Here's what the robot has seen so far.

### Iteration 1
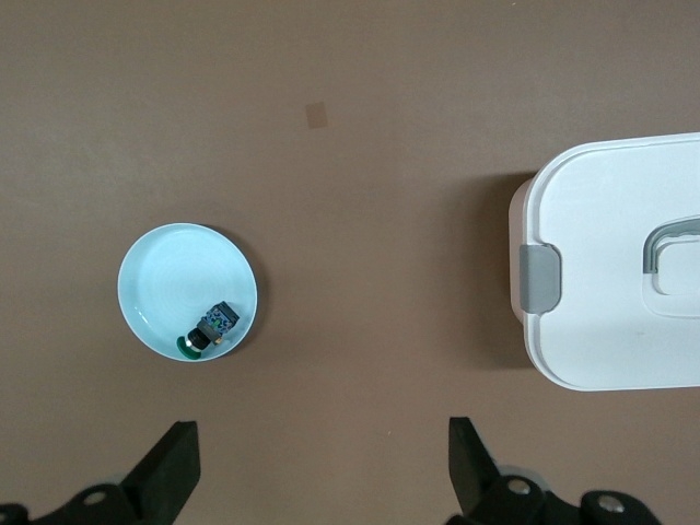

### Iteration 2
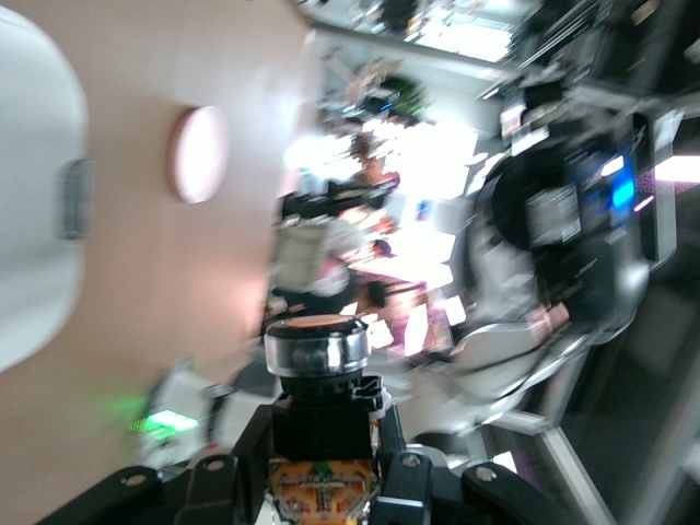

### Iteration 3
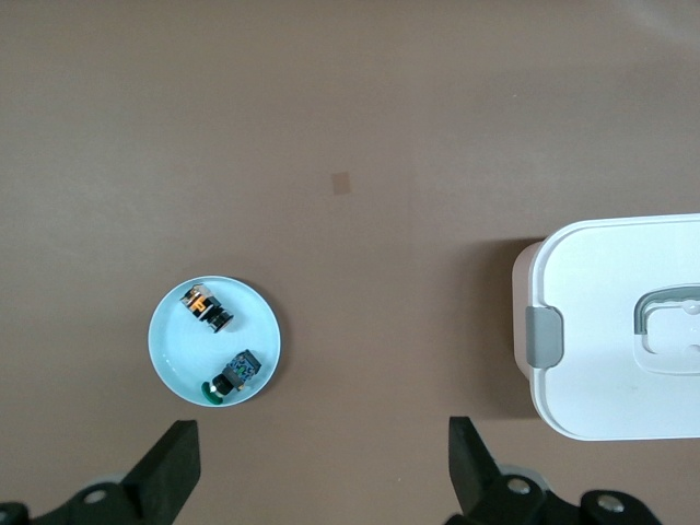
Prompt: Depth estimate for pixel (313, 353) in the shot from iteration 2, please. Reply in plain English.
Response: Somewhere near 0.139 meters.

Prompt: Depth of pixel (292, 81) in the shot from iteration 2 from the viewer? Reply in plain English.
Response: I'd say 1.314 meters.

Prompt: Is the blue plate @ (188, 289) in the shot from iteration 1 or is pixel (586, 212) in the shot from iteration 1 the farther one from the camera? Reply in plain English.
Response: The blue plate @ (188, 289) in the shot from iteration 1, I'd say.

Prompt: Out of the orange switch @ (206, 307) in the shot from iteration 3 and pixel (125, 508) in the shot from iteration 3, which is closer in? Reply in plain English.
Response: Pixel (125, 508) in the shot from iteration 3 is closer to the camera.

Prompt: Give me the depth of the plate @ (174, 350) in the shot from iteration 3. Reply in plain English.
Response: 0.611 meters, roughly.

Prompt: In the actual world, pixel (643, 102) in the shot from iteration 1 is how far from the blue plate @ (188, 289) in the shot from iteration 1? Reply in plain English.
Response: ~0.619 meters

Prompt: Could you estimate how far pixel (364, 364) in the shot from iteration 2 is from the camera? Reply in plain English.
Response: Pixel (364, 364) in the shot from iteration 2 sits about 0.148 meters away.

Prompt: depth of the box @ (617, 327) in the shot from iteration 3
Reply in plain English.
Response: Looks like 0.442 meters.

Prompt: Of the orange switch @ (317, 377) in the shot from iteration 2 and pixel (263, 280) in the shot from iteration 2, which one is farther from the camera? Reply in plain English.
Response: Pixel (263, 280) in the shot from iteration 2 is further.

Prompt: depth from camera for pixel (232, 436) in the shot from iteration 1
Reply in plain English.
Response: Estimated at 0.605 meters.

